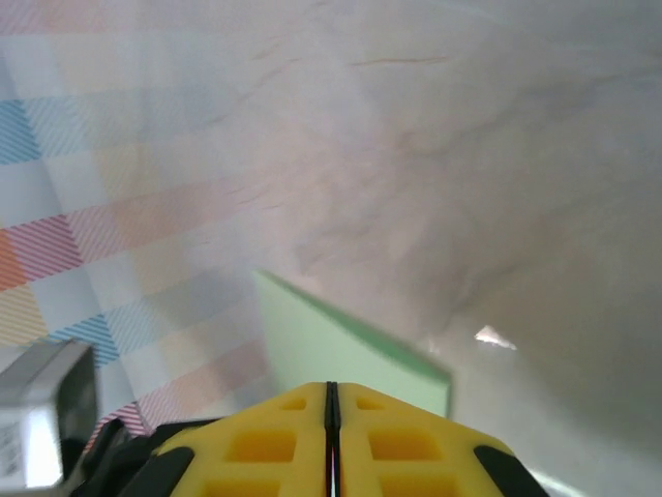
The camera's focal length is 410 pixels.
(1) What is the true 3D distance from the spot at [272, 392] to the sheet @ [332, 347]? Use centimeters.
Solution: 7
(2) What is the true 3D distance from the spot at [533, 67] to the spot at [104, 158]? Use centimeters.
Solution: 31
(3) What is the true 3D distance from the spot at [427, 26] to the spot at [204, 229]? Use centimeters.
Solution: 15
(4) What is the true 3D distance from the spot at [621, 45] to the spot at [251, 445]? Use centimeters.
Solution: 8
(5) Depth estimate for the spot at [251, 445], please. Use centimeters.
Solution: 7
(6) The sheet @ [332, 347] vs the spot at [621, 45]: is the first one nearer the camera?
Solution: No
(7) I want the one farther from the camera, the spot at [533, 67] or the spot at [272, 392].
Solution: spot at [272, 392]
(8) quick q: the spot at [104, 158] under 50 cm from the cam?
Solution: Yes
